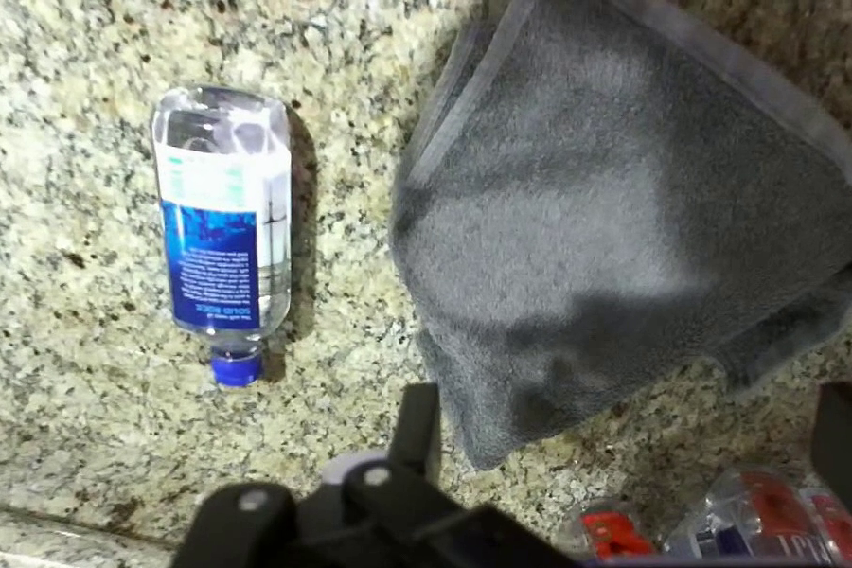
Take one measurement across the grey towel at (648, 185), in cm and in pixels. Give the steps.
Actual size ≈ 25.1 cm
Edge pixels: (394, 262), (840, 128)
Size in the image = sqrt((840 - 394)^2 + (262 - 128)^2) = 466 px
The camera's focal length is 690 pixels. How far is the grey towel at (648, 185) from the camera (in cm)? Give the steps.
Depth = focal length * actual size / size in the image = 690 * 25.1 / 466 = 37.2 cm
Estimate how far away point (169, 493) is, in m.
0.513
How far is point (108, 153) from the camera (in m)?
0.406
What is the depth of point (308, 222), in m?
0.432
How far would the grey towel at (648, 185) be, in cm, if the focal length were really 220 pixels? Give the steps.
Depth = focal length * actual size / size in the image = 220 * 25.1 / 466 = 11.8 cm
